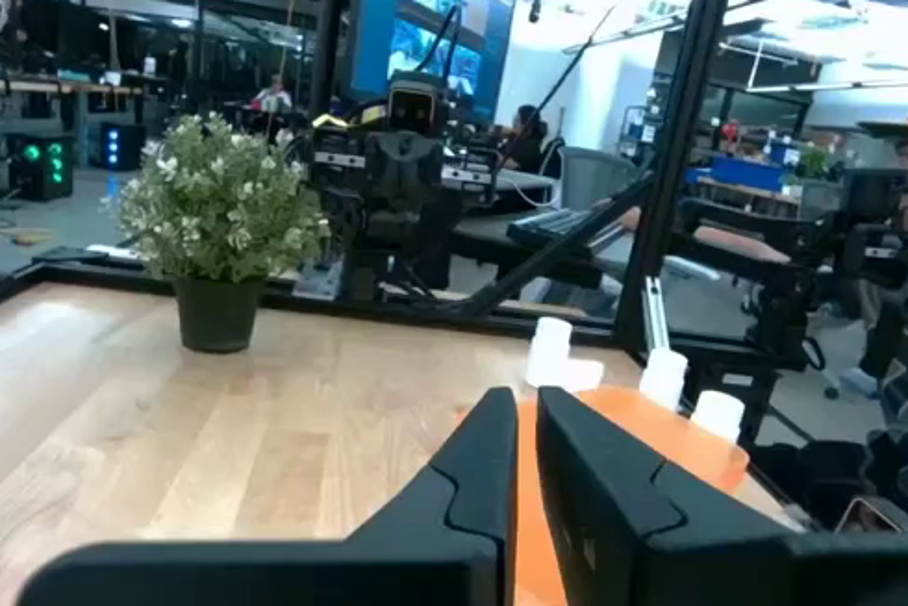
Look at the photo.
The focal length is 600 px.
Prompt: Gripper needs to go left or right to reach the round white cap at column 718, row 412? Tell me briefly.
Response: Right, judging by the image.

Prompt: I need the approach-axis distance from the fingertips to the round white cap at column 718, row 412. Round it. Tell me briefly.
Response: 30 centimeters from the fingertips.

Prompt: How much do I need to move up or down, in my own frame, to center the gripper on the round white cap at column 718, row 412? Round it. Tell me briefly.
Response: Estimate: 18 centimeters down.

